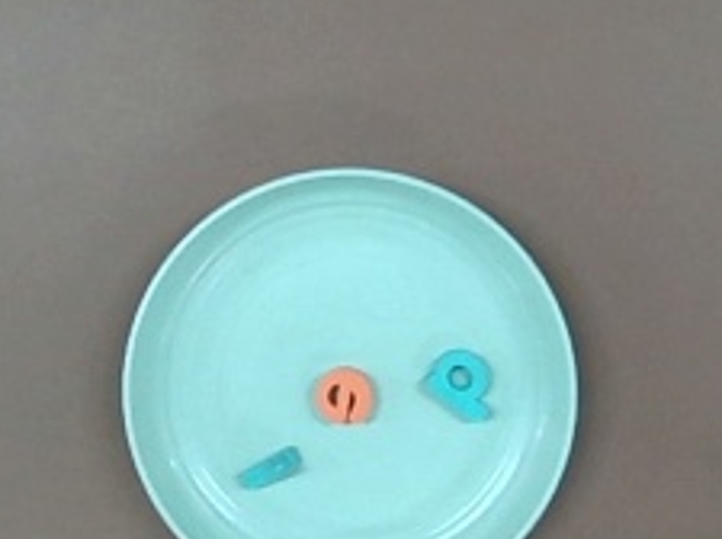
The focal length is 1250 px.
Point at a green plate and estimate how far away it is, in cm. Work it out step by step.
Pixel: (332, 267)
Opposite edges: (123, 393), (575, 393)
Apparent span = 575 − 123 = 452 px
Real span ≈ 19.9 cm
Distance from the camera = focal length × real span / apparent span = 1250 × 19.9 / 452 = 55.0 cm
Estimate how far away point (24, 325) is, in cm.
56.9
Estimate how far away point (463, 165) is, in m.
0.56
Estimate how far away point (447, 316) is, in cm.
55.8
